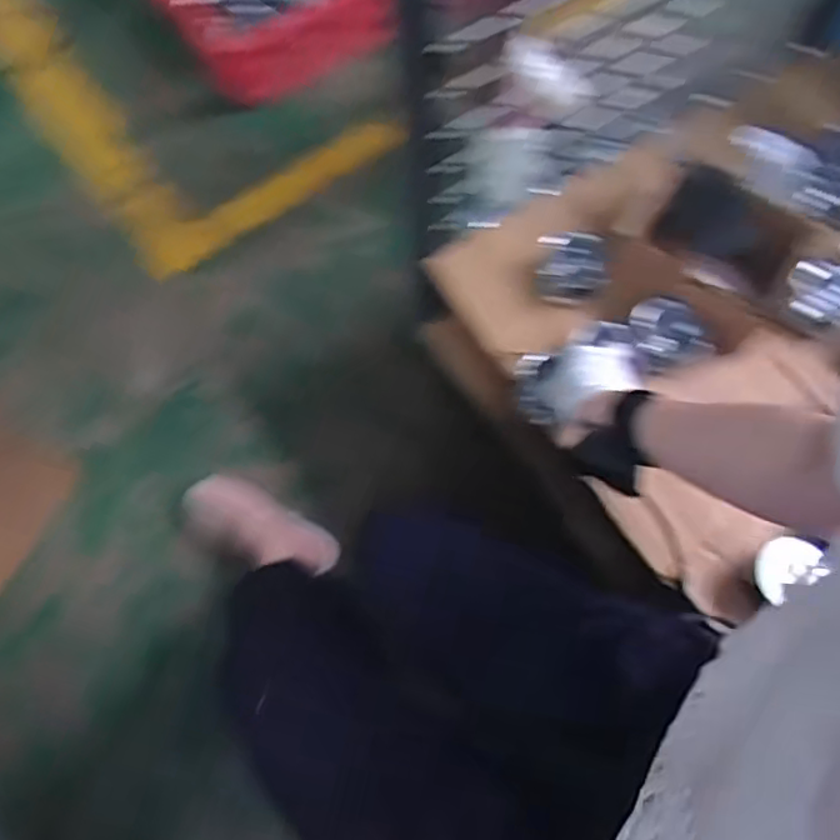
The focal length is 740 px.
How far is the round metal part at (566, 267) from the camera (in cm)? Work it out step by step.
Edges: (533, 272), (607, 271)
Actual span ≈ 8.8 cm
Span in the image = √((607 - 533)² + (272 - 271)²) = 74 px
Depth = focal length × actual span / span in the image = 740 × 8.8 / 74 = 88.0 cm
